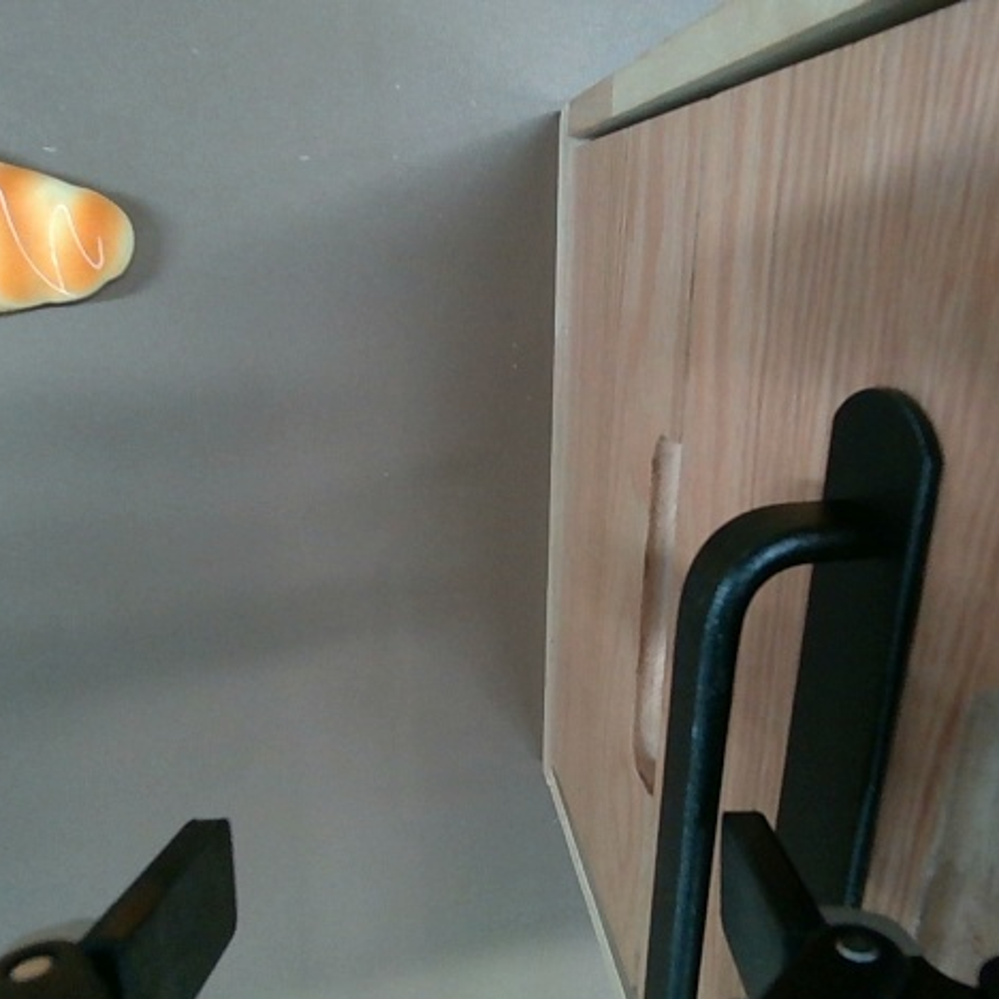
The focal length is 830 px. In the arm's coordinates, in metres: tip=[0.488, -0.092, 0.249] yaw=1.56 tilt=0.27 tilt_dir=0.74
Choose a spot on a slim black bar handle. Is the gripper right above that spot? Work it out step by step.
Slim black bar handle: at (696, 726)
Where the gripper would land: (407, 454)
Offset right in the image ≈ 0.041 m
Offset up in the image ≈ 0.017 m, ignoring height (the point only appears below the landing spot because of the viewpoint)
Image right, in the arm's axes = (cos(yaw), sin(yaw)) = (cos(1.56), sin(1.56)) = (0.011, 1.000)
Image up, in the arm's axes = (-sin(yaw), cos(yaw)) = (-1.000, 0.011)
Move = offset right × image right + offset up × image up = 0.041 × (0.011, 1.000) + 0.017 × (-1.000, 0.011) = (-0.017, 0.041) m
Target = tip + move = (0.488, -0.092) + (-0.017, 0.041) = (0.471, -0.051) m
Distance to move = √((-0.017)² + 0.041²) = 0.044 m
Lined up (within 0.02 m)? 0.044 ≥ 0.02, so no
